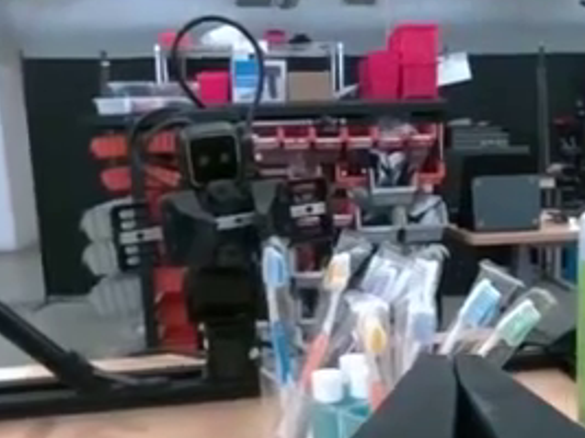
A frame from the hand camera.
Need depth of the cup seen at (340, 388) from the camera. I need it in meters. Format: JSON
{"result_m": 0.517}
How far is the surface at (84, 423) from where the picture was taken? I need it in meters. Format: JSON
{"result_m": 0.716}
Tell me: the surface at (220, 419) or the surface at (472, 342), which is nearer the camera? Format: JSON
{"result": "surface at (472, 342)"}
